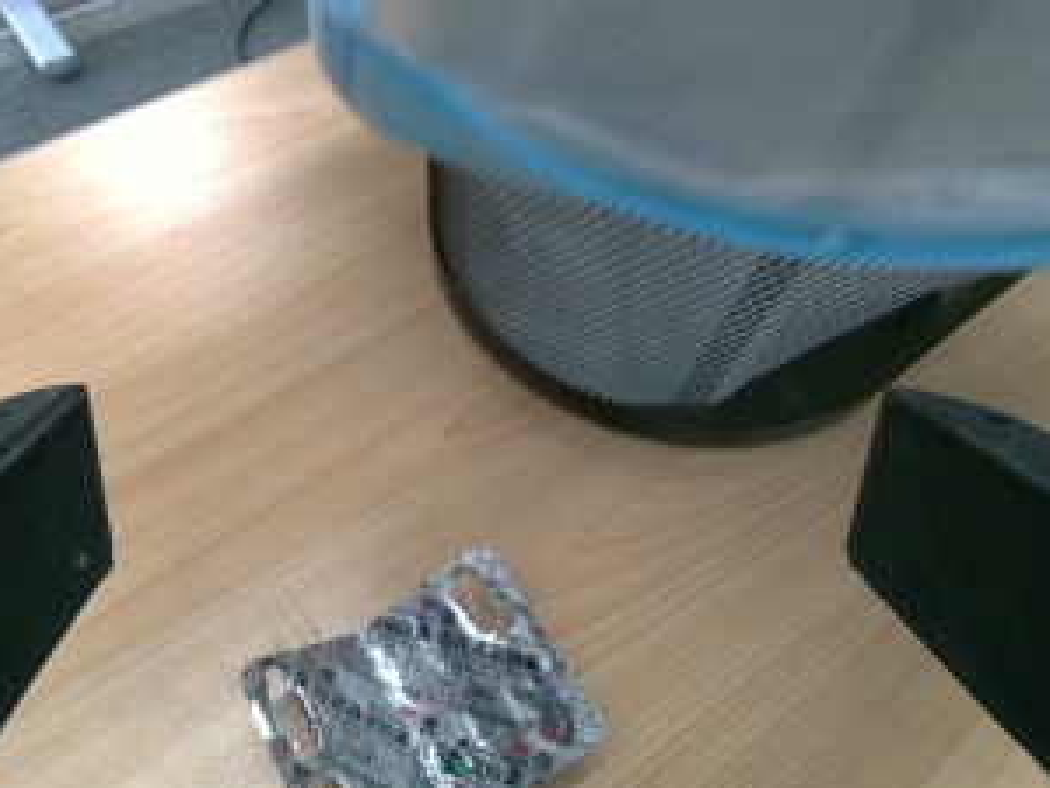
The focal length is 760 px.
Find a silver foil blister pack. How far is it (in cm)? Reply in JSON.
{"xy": [439, 698], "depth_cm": 19.5}
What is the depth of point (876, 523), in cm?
9.1
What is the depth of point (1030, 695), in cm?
7.0
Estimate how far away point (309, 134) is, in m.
0.33
